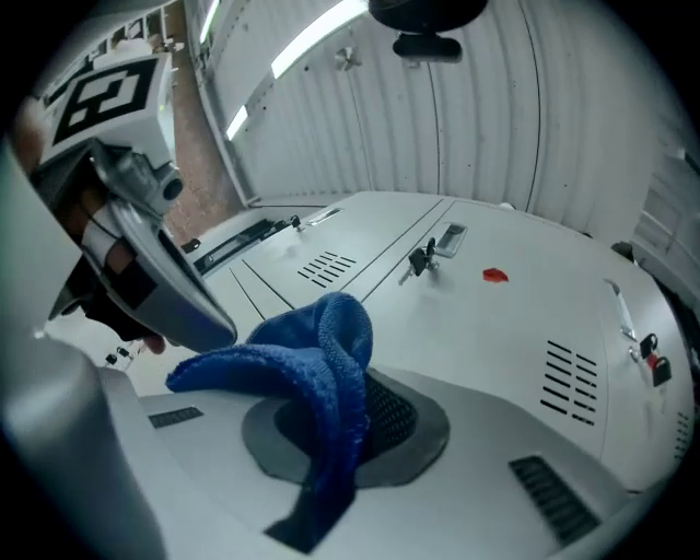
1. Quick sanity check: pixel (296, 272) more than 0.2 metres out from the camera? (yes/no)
yes
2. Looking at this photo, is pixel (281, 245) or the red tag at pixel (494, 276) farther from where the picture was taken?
pixel (281, 245)
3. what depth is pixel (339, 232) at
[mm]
310 millimetres
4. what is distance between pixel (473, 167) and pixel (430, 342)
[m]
1.575 metres
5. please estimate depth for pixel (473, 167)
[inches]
39.2 inches
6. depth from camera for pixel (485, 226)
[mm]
236 millimetres
